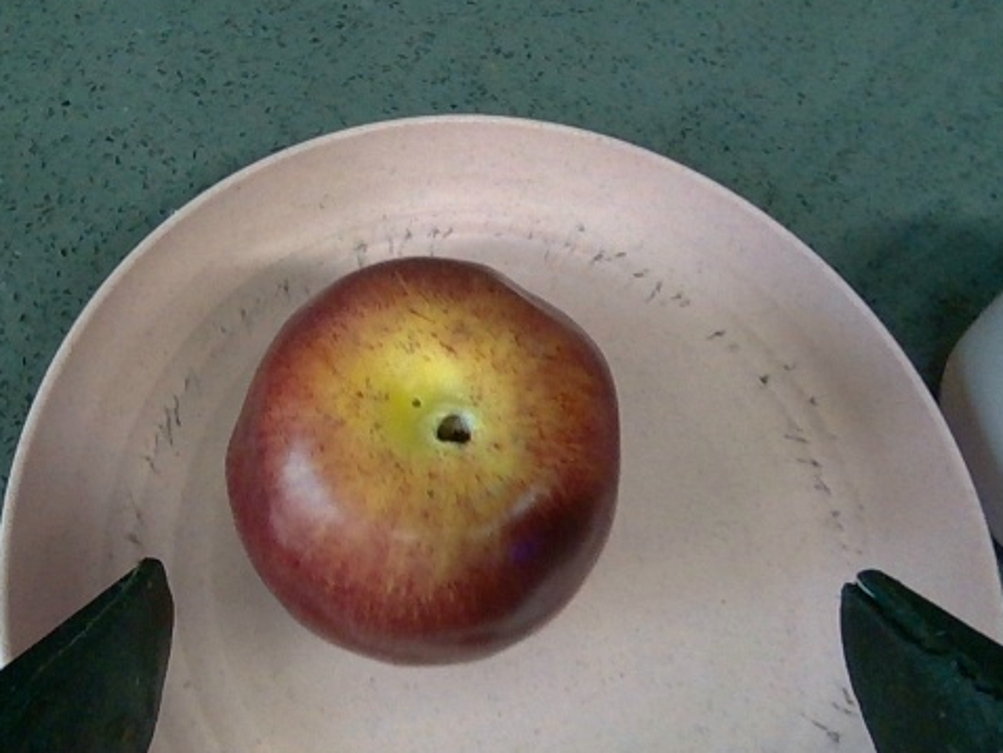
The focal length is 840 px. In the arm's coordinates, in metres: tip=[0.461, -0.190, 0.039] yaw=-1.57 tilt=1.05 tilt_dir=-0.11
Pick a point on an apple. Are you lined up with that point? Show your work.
Apple: pixel (427, 455)
Where the gripper would land if lowered straight down: (372, 728)
Gap right in the picture ≈ -0.003 m
Gap up in the picture ≈ 0.029 m
Picture right, in the arm's axes = (cos(yaw), sin(yaw)) = (cos(-1.57), sin(-1.57)) = (0.001, -1.000)
Picture up, in the arm's axes = (-sin(yaw), cos(yaw)) = (1.000, 0.001)
Move = gap right × picture right + gap up × picture up = -0.003 × (0.001, -1.000) + 0.029 × (1.000, 0.001) = (0.029, 0.003) m
New position = tip + move = (0.461, -0.190) + (0.029, 0.003) = (0.490, -0.187) m
Length of the move = √(0.029² + 0.003²) = 0.029 m
Lined up (within 0.02 m)? 0.029 ≥ 0.02, so no
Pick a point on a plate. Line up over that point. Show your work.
Plate: pixel (743, 537)
Where the gripper would land if lowered straight down: (372, 728)
Gap right in the picture ≈ 0.092 m
Gap up in the picture ≈ 0.048 m
Picture right, in the arm's axes = (cos(yaw), sin(yaw)) = (cos(-1.57), sin(-1.57)) = (0.001, -1.000)
Picture up, in the arm's axes = (-sin(yaw), cos(yaw)) = (1.000, 0.001)
Move = gap right × picture right + gap up × picture up = 0.092 × (0.001, -1.000) + 0.048 × (1.000, 0.001) = (0.048, -0.092) m
New position = tip + move = (0.461, -0.190) + (0.048, -0.092) = (0.509, -0.282) m
Length of the move = √(0.048² + (-0.092)²) = 0.104 m
Lined up before moving (within 0.02 m)? 0.104 ≥ 0.02, so no
